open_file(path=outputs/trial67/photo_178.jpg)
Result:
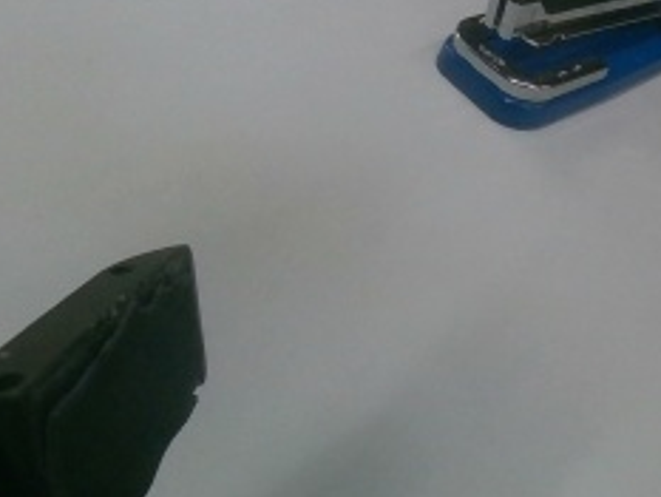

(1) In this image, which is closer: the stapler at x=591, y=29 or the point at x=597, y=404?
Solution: point at x=597, y=404
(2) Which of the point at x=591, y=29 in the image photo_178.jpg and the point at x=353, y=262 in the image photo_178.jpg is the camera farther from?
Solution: point at x=591, y=29 in the image photo_178.jpg
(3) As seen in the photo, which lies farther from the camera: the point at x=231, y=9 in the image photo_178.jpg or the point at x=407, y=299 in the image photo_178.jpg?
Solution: point at x=231, y=9 in the image photo_178.jpg
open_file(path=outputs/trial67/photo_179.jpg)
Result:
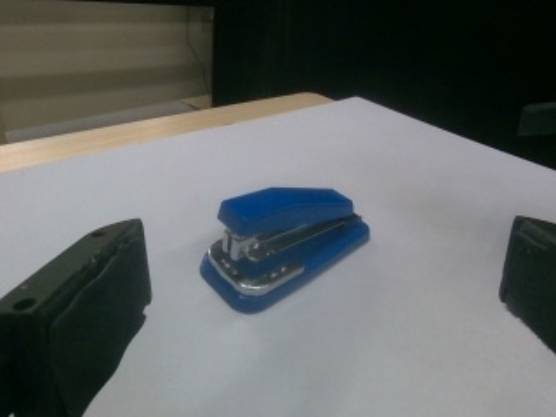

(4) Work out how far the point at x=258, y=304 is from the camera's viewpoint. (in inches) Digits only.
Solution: 8.9
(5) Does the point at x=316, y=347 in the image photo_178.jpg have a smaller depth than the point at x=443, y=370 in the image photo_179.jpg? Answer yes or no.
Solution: yes
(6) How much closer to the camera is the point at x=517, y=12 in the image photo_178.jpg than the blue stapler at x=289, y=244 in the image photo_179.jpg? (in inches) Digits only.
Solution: 1.4
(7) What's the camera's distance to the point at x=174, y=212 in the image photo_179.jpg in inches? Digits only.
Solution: 11.9
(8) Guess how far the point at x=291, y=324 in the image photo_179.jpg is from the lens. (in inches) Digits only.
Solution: 8.9
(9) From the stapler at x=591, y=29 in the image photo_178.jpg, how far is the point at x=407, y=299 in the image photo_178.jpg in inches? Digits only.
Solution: 5.5
